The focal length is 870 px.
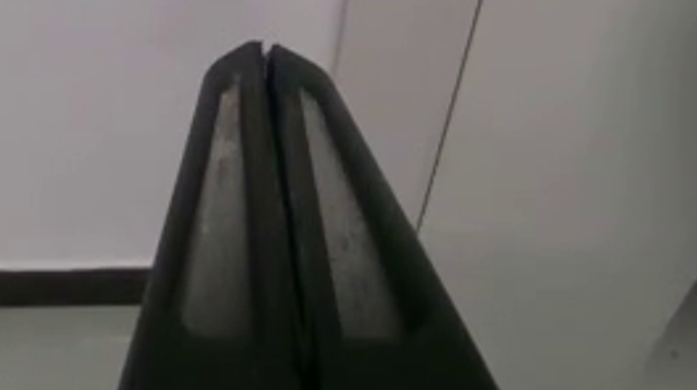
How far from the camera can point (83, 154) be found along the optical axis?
1.047 meters

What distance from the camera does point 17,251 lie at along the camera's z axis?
1.162 metres

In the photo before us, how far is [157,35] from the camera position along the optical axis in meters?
0.932

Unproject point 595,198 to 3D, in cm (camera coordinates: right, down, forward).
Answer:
(19.8, 0.1, 76.2)

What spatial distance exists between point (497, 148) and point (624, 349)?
390 mm

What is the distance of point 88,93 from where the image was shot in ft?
3.204

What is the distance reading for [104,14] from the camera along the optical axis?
899 millimetres

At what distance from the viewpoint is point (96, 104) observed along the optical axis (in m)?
0.989

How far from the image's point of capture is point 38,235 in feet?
3.762

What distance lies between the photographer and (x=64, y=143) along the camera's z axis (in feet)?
3.369

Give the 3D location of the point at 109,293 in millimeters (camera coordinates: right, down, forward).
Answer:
(-350, 145, 1240)

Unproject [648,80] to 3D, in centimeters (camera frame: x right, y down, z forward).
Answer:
(21.2, -8.5, 66.4)

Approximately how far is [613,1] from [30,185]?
761 millimetres

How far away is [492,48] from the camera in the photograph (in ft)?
1.974

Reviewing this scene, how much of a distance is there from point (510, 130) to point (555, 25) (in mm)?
99
